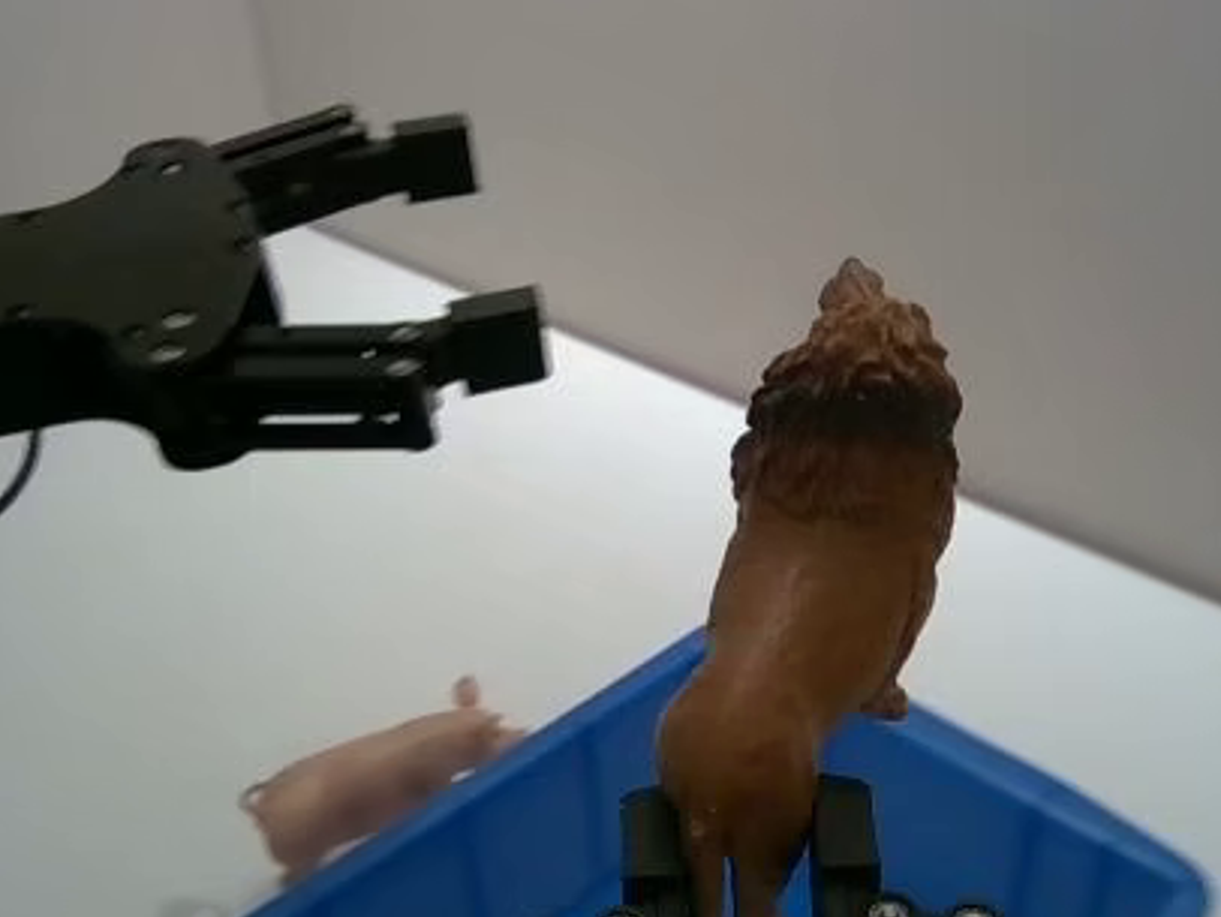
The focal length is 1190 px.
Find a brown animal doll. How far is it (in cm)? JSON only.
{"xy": [846, 452], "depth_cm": 17.1}
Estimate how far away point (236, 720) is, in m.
0.480
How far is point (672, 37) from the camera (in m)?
0.643
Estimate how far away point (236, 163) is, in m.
0.272
